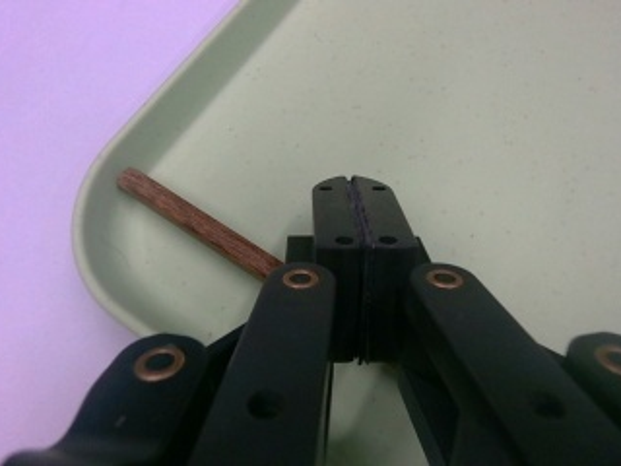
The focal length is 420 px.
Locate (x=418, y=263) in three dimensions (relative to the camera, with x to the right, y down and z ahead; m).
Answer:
(0.021, 0.006, 0.082)

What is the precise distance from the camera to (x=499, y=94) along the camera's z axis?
128 mm

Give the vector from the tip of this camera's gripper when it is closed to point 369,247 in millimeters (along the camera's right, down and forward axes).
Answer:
(4, 7, -27)

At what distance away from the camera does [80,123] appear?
0.466 feet

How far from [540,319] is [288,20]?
12.5cm

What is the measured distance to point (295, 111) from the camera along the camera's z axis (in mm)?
133

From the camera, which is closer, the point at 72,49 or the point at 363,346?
the point at 363,346

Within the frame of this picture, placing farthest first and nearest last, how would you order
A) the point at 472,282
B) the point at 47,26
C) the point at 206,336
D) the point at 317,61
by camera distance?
the point at 47,26 > the point at 317,61 > the point at 206,336 > the point at 472,282

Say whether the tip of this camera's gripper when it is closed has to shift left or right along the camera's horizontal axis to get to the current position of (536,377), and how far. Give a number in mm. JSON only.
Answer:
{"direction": "right", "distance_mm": 22}

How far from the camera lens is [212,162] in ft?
0.421

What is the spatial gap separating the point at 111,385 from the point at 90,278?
5.4 cm

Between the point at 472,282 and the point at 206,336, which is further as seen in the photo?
the point at 206,336

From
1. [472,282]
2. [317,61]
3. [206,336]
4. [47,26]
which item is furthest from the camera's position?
[47,26]

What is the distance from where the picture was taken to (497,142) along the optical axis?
0.122 m

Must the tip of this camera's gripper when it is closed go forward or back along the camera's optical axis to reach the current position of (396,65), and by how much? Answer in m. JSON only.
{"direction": "forward", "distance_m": 0.029}

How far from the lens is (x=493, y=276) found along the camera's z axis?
107 mm

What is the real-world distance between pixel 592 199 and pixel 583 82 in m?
0.041

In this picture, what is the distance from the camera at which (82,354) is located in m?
0.111

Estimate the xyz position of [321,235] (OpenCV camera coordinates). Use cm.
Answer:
(0.2, 0.1, 8.5)

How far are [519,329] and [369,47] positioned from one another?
0.110 metres

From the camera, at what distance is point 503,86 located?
129mm

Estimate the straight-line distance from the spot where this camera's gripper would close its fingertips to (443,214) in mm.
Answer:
30

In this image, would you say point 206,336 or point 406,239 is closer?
point 406,239

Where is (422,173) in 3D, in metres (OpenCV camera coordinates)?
(0.032, -0.017, 0.120)

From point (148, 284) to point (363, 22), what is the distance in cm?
11.1

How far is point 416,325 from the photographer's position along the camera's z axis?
73 mm
